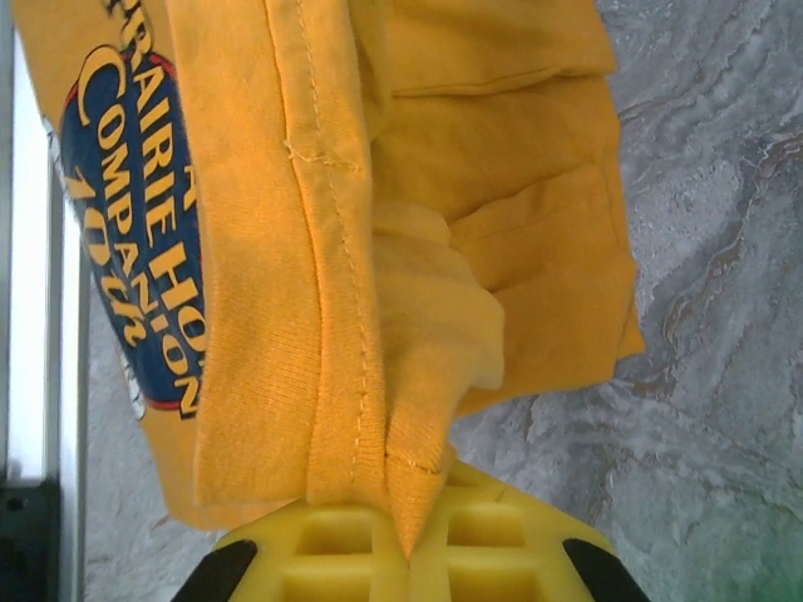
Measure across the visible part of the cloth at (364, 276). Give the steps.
Physical span ≈ 28.7 cm
Opposite edges: (107, 276), (634, 276)
Span in pixels = 634 − 107 = 527 px
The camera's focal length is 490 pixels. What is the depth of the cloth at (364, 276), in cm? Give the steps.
Depth = focal length × physical span ÷ span in pixels = 490 × 28.7 ÷ 527 = 26.7 cm
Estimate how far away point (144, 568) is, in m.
0.292
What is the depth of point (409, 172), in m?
0.292
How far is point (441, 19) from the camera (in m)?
0.292
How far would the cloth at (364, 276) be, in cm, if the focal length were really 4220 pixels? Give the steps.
Depth = focal length × physical span ÷ span in pixels = 4220 × 28.7 ÷ 527 = 229.8 cm
